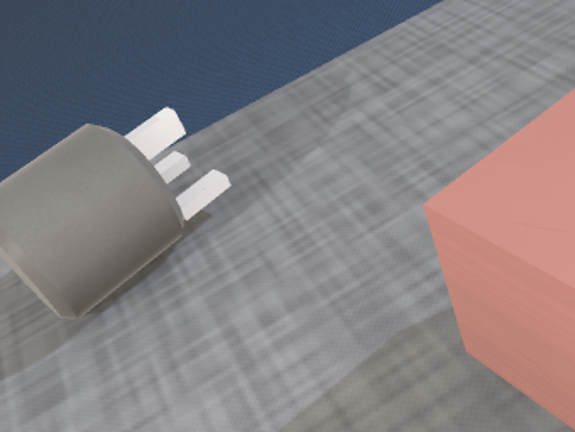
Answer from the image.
For point (359, 363) and the charger located at (92, 212), whose distance to the camera is larger?
Answer: The charger located at (92, 212).
If you measured straight from point (357, 34) to the charger located at (92, 212) with a ruler, what would you get?
Answer: 208.6 centimetres.
Relative to the camera, is point (159, 61) farther off than point (469, 11)? (Y/N)
Answer: Y.
